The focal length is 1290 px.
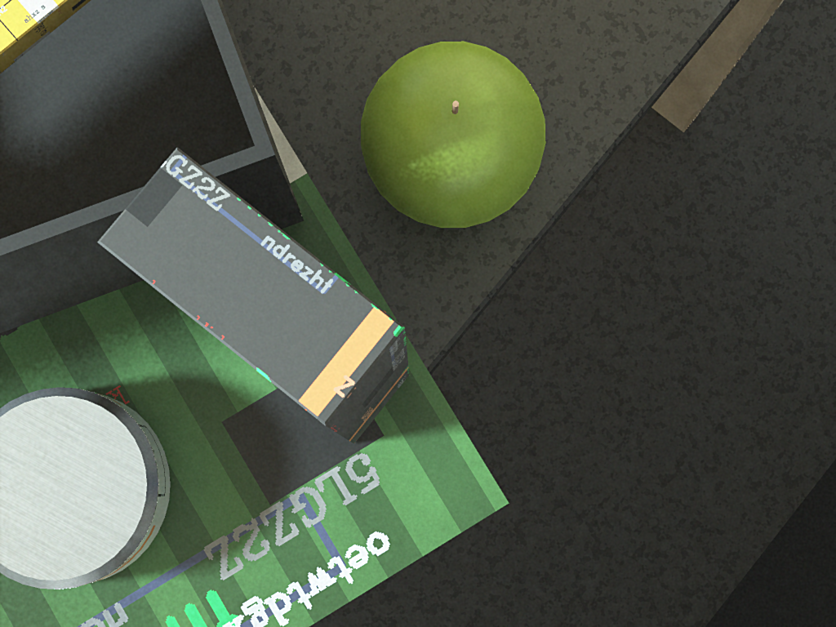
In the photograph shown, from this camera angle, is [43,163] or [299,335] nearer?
[299,335]

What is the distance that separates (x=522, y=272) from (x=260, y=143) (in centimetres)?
82.7

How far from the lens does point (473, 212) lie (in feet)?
1.790

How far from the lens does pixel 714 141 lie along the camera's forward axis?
1305 millimetres

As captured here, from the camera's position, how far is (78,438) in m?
0.548

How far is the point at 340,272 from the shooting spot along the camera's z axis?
593 millimetres

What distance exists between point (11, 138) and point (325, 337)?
0.862ft

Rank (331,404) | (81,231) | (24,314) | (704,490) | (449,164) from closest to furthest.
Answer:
(331,404) → (81,231) → (449,164) → (24,314) → (704,490)

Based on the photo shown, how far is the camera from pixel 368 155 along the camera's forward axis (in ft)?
1.804

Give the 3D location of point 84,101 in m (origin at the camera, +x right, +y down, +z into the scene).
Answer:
(-0.155, -0.098, 0.600)

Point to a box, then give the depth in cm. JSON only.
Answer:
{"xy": [262, 295], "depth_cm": 41.0}

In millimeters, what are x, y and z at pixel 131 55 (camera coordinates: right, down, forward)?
(-133, -120, 603)

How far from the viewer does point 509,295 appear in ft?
4.217

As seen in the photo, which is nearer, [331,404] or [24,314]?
[331,404]

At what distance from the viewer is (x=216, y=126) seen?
0.599m

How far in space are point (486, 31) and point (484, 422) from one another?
70.4cm

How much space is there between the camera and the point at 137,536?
1.786 ft

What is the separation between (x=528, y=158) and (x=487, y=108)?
0.029 meters
